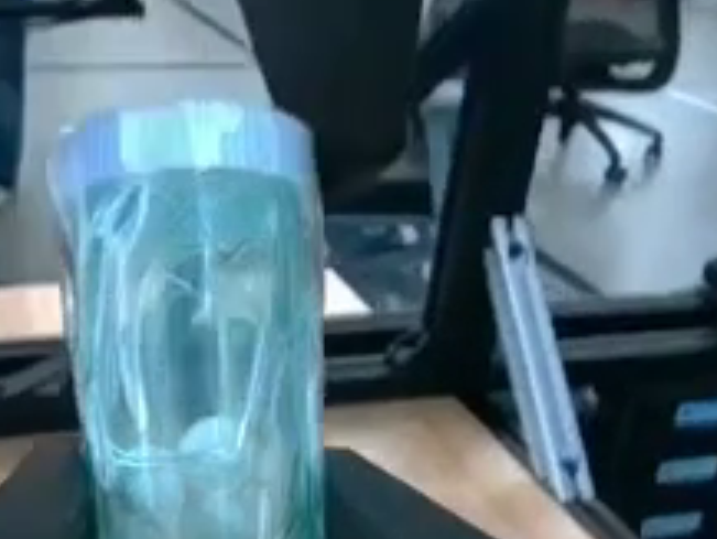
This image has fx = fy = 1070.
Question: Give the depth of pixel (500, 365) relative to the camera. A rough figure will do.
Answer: about 64 centimeters

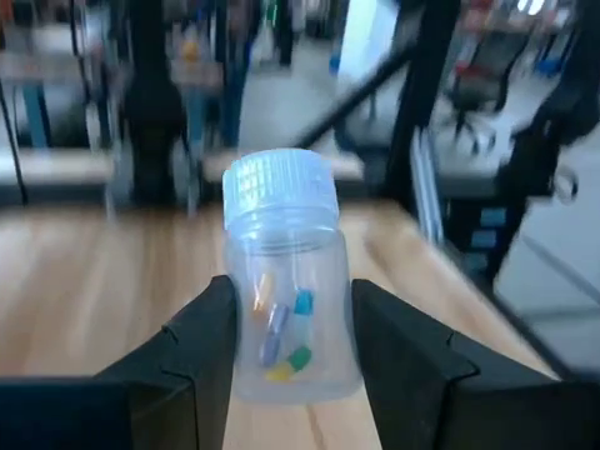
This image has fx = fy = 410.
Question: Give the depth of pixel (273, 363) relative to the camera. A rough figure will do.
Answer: about 10 centimeters

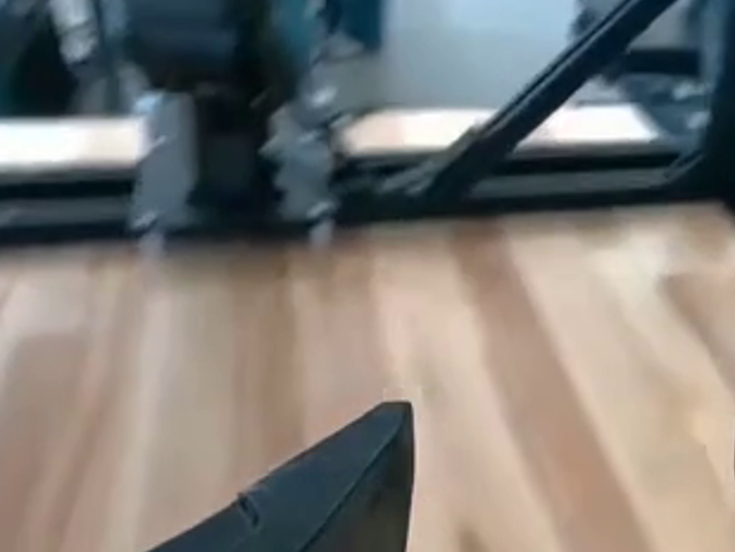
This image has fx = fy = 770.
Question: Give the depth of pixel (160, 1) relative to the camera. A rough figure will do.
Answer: about 46 centimeters

